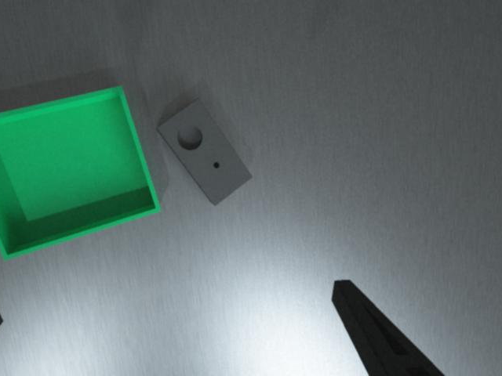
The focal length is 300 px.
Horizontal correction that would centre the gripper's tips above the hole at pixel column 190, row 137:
2.4 inches
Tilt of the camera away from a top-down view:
21°
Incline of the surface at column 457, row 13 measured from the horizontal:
0°
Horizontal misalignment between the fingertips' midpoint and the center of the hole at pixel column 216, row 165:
2.2 inches
